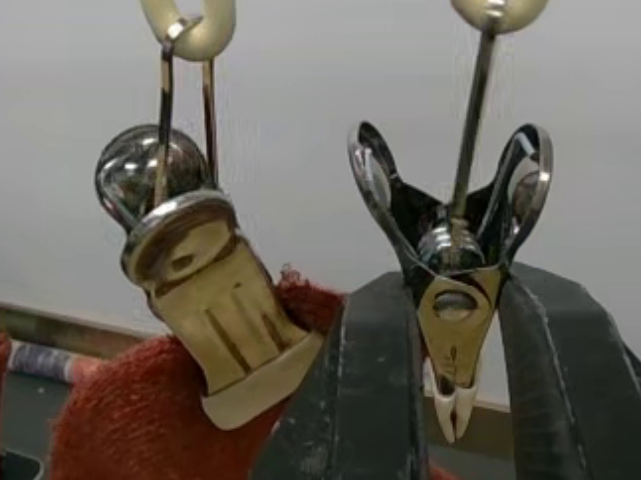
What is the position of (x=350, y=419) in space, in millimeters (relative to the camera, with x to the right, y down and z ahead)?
(3, 16, 71)

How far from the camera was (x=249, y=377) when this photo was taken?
12.5 centimetres

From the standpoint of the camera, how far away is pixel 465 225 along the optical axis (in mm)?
109

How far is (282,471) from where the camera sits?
70 millimetres

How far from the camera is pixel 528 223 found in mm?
106

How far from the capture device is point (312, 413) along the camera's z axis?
0.075 meters

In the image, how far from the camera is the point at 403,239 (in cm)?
10.9

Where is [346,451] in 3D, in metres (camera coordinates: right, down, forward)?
(0.002, 0.018, 0.068)

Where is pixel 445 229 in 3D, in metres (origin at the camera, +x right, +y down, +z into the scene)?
(0.018, -0.002, 0.108)

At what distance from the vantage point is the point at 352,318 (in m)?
0.087

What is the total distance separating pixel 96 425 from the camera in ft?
0.425

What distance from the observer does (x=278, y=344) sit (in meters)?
0.126
